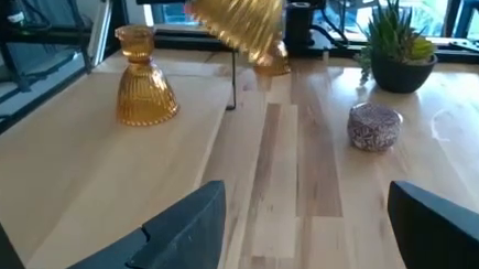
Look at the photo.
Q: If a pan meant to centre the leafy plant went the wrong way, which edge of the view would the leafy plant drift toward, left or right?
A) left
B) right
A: B
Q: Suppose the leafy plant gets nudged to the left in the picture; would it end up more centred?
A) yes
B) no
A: A
